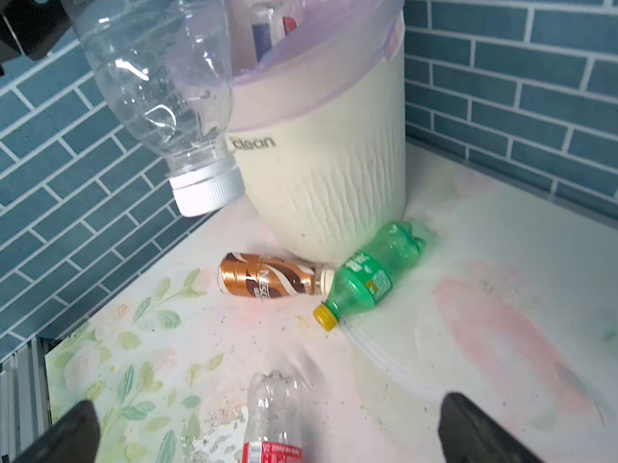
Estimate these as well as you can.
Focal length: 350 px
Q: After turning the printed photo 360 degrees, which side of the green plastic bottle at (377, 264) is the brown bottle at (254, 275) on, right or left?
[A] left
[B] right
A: [A] left
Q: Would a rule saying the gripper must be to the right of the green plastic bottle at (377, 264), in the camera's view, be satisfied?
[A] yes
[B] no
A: [B] no
